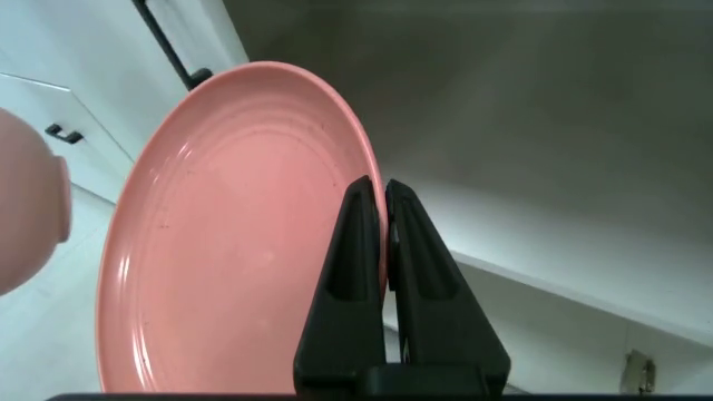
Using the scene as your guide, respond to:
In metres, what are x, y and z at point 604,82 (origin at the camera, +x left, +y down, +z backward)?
(-0.298, -0.139, -0.426)

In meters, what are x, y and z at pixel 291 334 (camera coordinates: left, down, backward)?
(0.024, 0.052, -0.141)

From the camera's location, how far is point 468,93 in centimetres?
47.5

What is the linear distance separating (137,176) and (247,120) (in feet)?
0.23

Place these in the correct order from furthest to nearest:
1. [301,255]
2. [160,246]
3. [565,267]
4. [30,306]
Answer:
[30,306]
[565,267]
[160,246]
[301,255]

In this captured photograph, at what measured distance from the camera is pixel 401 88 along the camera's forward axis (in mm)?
517

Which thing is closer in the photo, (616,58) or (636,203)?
(636,203)

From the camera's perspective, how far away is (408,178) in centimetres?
40.8

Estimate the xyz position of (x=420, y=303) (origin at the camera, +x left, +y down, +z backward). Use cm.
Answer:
(-1.5, 2.3, -8.0)

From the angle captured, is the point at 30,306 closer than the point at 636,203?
No

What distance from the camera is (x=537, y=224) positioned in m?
0.33

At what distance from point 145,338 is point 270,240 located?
0.09 meters

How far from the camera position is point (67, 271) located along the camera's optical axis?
3.476 ft

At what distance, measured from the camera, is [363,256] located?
0.09m

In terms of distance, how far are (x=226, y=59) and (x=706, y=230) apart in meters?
0.40

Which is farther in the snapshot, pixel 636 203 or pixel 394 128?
pixel 394 128

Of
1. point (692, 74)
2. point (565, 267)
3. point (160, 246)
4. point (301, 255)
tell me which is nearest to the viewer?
point (301, 255)

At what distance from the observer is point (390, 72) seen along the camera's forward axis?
0.52 metres

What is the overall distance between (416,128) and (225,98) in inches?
12.88

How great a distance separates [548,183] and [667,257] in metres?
0.11

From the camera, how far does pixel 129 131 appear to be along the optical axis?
49.3 centimetres

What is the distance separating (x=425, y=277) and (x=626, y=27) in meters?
0.52

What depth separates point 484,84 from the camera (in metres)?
0.48
